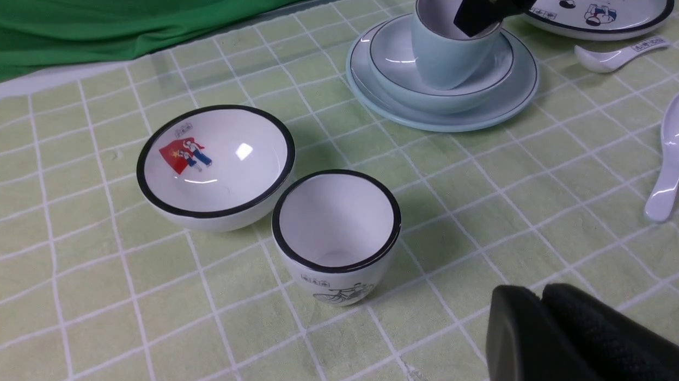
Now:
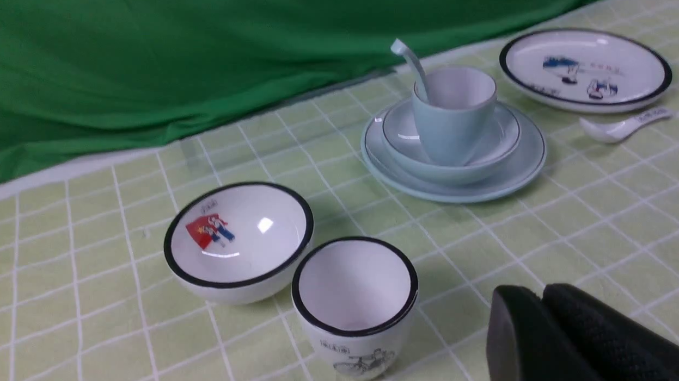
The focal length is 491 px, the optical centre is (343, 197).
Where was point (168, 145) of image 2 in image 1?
[138, 59]
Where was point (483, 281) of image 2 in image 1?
[463, 211]
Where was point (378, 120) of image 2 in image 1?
[365, 41]
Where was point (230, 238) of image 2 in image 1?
[207, 163]
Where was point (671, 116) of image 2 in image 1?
[668, 46]
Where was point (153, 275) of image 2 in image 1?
[126, 198]
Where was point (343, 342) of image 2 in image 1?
[324, 277]
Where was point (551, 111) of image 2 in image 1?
[546, 35]
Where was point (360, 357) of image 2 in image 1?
[340, 290]
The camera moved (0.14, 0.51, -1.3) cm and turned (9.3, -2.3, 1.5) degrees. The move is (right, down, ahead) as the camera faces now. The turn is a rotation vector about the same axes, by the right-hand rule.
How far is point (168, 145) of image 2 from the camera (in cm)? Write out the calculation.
In image 1: (138, 59)
Lens distortion: small
Without the rotation = (138, 59) rotated by (-9.3, 2.3, -1.5) degrees = (164, 148)
Parallax in x = 164 - 168 = -4 px, too small to triangulate
Estimated depth ~ 54.6 cm
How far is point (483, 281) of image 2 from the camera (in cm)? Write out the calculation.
In image 1: (463, 211)
Lens distortion: small
Without the rotation = (463, 211) rotated by (-9.3, 2.3, -1.5) degrees = (488, 289)
Parallax in y = 289 - 281 = 8 px, too small to triangulate
Estimated depth ~ 38.2 cm
